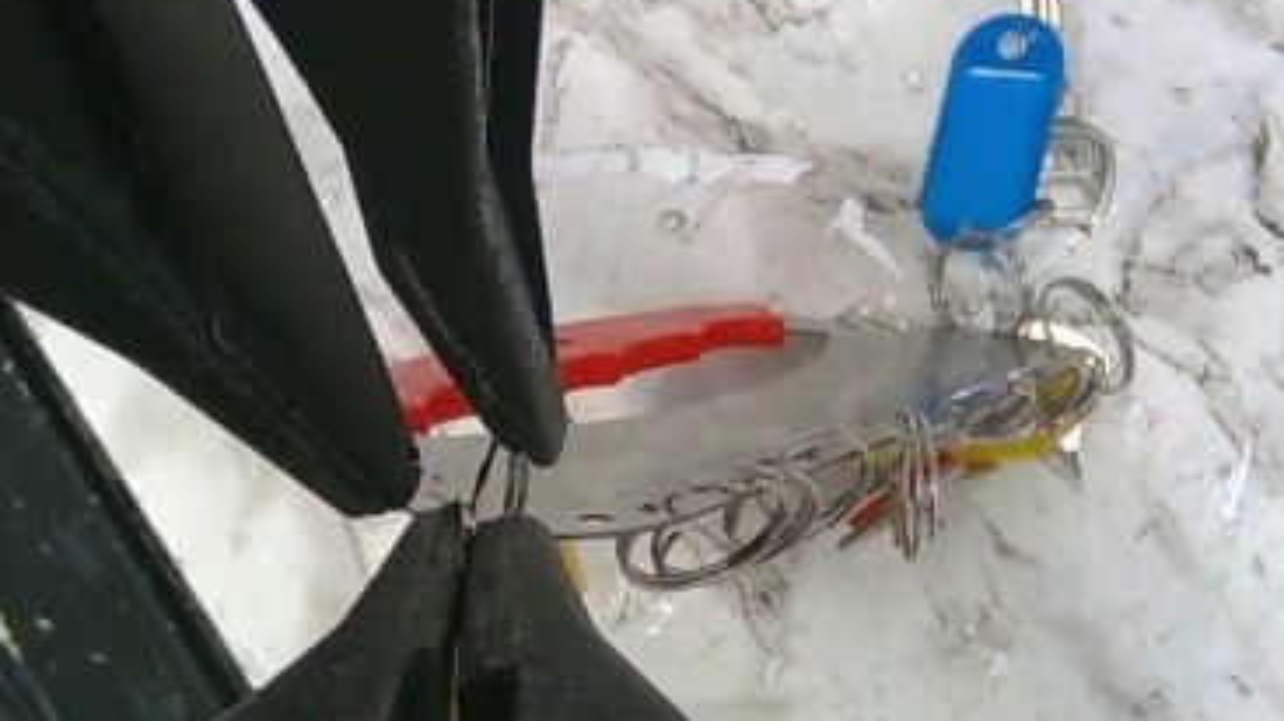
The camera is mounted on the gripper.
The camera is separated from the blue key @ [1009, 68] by 25.8 cm.
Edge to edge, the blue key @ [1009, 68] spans 2.1 cm.
